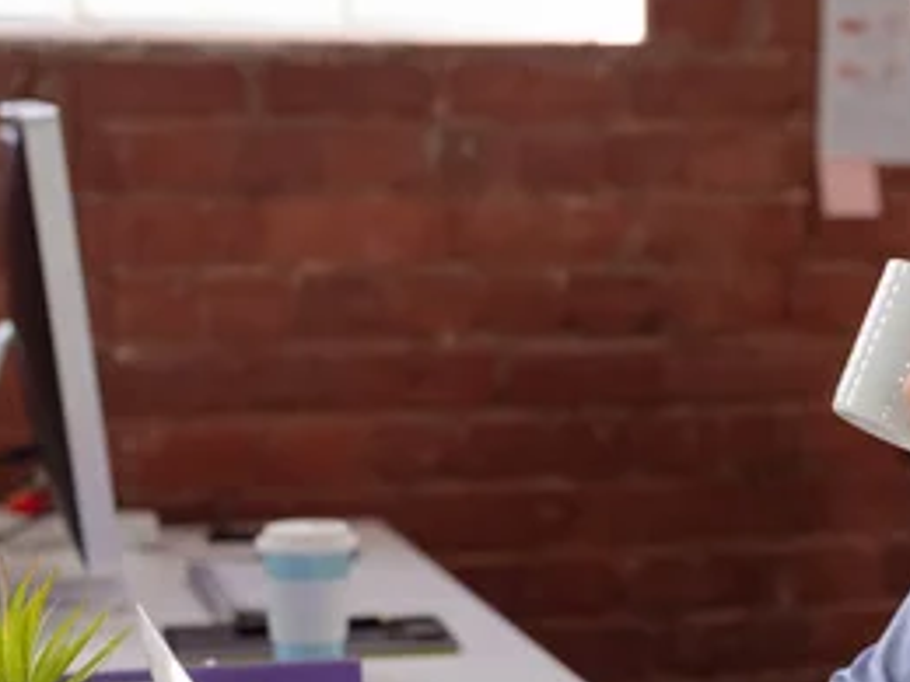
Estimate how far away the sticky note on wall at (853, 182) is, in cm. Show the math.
Edges: (849, 157), (849, 219)
True size ~ 8.3 cm
Size in pixels = 219 - 157 = 62 px
Focal length ~ 2520 px
Depth = focal length * true size / size in pixels = 2520 * 8.3 / 62 = 337.4 cm
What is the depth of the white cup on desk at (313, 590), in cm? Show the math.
Edges: (306, 519), (306, 660)
True size ~ 12.8 cm
Size in pixels = 660 - 519 = 141 px
Depth = focal length * true size / size in pixels = 2520 * 12.8 / 141 = 228.8 cm
